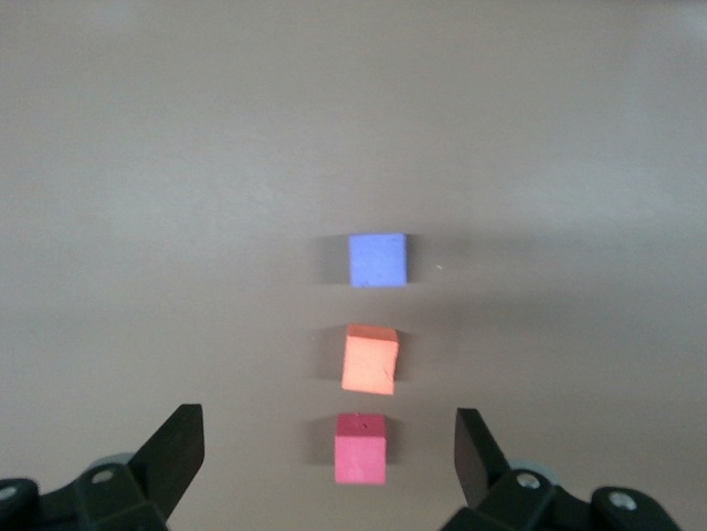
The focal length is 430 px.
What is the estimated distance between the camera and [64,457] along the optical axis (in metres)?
0.572

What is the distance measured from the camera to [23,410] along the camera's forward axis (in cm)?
56.5

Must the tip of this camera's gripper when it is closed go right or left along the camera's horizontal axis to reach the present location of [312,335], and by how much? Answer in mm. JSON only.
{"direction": "left", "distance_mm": 47}

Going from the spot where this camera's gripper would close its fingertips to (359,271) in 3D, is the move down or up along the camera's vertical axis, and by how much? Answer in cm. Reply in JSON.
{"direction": "up", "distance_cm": 6.1}

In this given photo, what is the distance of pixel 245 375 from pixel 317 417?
0.109 m

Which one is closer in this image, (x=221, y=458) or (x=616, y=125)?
(x=616, y=125)

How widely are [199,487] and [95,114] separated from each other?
500mm

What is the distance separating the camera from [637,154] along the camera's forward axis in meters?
0.520

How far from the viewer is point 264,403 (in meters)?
0.562

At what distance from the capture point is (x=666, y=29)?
505mm

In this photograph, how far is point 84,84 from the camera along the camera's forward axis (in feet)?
1.692

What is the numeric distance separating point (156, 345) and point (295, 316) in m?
0.186

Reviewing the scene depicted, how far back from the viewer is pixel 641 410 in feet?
1.833

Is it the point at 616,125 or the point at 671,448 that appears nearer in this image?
the point at 616,125

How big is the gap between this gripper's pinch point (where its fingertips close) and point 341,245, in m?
0.384

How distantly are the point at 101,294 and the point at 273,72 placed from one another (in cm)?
35.5

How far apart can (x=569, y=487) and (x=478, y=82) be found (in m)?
0.540

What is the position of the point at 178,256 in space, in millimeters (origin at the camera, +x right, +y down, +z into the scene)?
(-226, -18, 539)

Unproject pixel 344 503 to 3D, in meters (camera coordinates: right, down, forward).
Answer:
(-0.017, 0.317, 0.578)

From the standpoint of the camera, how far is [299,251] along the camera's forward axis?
0.538 metres

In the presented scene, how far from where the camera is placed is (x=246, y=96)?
0.516 metres

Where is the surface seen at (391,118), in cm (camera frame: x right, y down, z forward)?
(4.2, -18.3, 51.8)

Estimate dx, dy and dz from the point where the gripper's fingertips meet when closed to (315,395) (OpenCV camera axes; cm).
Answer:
(-4.4, 10.2, 39.6)

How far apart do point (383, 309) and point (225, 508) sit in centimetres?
35.0
